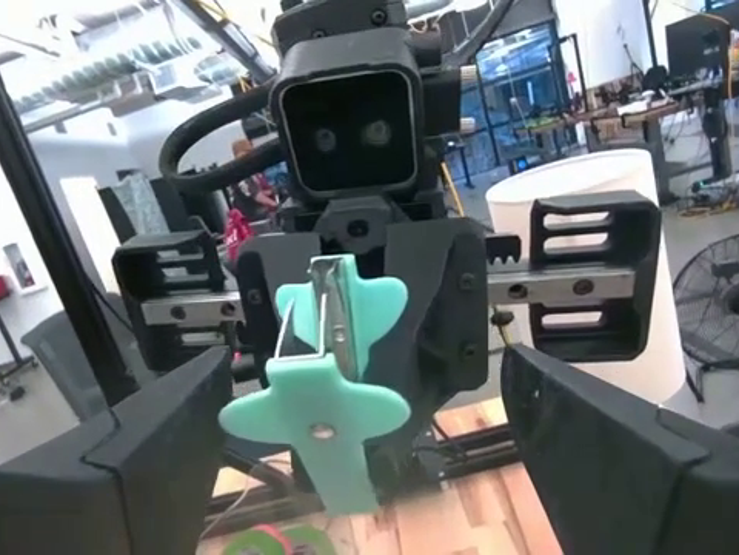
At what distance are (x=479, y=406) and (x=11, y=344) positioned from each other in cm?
578.8

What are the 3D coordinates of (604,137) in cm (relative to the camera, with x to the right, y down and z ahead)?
(229.3, -136.8, 511.4)

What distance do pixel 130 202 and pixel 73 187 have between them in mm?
628

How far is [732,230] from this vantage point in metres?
3.877

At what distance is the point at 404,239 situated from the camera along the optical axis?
155 millimetres

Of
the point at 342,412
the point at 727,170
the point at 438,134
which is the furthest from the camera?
the point at 727,170

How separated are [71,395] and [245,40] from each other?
3924 mm

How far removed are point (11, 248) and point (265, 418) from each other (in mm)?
6229

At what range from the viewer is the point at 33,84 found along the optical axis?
4.413 meters

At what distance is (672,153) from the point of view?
4.896m

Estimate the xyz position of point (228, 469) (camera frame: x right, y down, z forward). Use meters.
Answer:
(-0.266, 0.361, 0.915)

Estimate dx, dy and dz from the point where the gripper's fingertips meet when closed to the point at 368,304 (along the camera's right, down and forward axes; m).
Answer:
(-0.001, -0.013, 0.008)

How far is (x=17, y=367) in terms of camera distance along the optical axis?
5.045 metres

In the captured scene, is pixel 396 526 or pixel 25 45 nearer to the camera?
pixel 396 526

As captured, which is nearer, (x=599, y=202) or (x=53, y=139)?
(x=599, y=202)

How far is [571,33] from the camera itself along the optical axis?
17.424 ft

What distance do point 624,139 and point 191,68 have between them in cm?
459.0

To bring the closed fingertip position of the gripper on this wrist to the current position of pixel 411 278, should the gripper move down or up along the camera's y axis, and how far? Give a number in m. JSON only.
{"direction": "up", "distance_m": 0.019}

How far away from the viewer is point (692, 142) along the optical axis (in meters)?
4.735

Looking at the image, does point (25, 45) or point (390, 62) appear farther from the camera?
point (25, 45)

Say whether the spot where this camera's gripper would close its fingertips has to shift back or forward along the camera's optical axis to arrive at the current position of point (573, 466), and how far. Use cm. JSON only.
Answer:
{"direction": "back", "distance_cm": 2.6}

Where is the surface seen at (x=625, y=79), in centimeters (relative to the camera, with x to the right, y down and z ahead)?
(254.4, -197.3, 520.7)

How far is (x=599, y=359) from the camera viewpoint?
17.8 centimetres

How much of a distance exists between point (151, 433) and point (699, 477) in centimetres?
6.7

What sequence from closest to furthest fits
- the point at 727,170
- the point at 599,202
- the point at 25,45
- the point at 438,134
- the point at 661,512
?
the point at 661,512
the point at 599,202
the point at 438,134
the point at 25,45
the point at 727,170

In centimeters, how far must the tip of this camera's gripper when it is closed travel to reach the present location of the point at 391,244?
5.5

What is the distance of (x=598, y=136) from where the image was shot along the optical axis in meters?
5.146
